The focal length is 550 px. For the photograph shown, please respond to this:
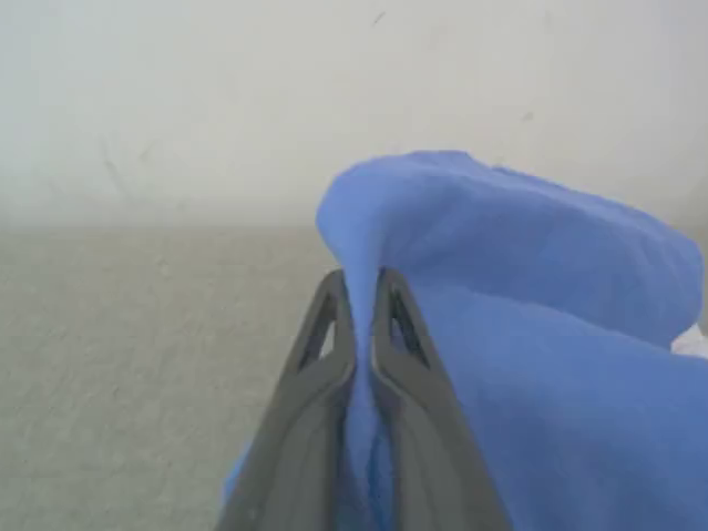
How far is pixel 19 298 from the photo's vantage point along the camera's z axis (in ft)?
1.101

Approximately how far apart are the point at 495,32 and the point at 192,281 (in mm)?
318

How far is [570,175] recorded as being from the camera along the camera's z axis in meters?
0.549

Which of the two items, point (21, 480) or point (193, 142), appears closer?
point (21, 480)

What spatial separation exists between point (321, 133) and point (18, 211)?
30.0cm

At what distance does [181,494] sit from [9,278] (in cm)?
20.3

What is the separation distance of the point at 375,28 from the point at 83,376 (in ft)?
1.076

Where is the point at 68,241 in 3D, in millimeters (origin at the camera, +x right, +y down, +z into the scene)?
(-203, -17, 393)

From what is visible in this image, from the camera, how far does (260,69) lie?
449mm

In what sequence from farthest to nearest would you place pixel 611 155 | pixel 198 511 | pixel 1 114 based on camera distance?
pixel 611 155, pixel 1 114, pixel 198 511

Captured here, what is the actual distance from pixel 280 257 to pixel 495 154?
0.259 meters

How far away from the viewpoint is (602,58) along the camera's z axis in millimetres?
466

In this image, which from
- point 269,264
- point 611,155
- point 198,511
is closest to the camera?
point 198,511

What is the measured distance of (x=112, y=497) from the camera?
23.9 cm

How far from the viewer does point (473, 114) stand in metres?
0.495

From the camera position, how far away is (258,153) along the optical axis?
1.658 ft

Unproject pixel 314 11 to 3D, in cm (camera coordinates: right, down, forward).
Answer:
(-3.4, -20.3, 42.0)

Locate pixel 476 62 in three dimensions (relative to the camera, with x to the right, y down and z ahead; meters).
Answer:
(0.107, -0.178, 0.459)

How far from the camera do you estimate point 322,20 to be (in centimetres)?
42.5

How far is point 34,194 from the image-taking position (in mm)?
515

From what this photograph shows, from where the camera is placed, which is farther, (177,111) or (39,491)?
(177,111)

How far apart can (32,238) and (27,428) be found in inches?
7.04

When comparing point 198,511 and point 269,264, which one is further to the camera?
point 269,264
